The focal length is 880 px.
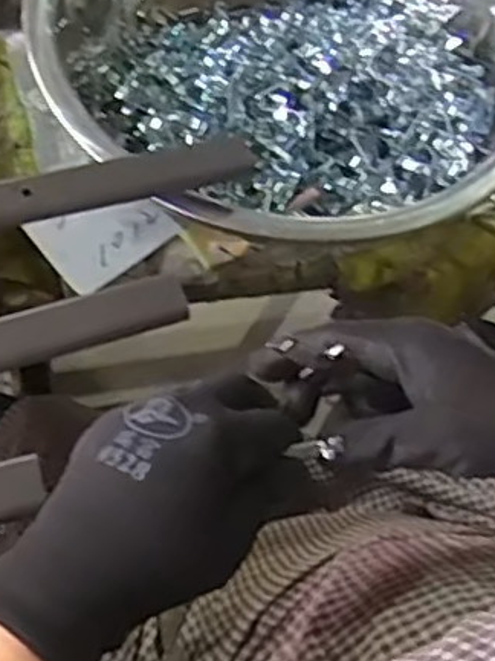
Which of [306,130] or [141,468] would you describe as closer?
[141,468]

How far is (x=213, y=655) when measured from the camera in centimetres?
51.1

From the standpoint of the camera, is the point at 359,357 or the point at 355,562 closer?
the point at 359,357

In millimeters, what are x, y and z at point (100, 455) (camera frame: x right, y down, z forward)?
(-60, 51, 361)

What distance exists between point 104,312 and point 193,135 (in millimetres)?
198

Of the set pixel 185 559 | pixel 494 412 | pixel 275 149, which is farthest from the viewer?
pixel 275 149

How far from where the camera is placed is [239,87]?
24.98 inches

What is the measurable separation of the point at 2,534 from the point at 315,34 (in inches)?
17.32

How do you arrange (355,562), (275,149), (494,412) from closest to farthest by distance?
1. (494,412)
2. (355,562)
3. (275,149)

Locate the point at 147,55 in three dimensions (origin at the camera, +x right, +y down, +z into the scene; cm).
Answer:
(-7.9, -21.7, 67.8)

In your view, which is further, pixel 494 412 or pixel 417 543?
pixel 417 543

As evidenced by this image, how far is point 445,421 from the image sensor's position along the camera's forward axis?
39.9 centimetres

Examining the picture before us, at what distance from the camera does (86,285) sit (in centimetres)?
63.9

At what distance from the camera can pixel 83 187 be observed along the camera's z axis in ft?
1.686

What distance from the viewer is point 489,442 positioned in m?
0.401

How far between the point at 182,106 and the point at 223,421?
349 millimetres

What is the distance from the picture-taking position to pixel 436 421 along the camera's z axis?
39.9cm

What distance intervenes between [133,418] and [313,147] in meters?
0.347

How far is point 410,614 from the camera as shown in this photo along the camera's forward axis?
1.355 feet

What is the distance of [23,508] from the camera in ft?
1.412

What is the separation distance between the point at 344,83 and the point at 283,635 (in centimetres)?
39.6

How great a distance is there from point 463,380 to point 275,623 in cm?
16.4

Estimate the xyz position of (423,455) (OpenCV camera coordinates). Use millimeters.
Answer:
(77, 54, 397)
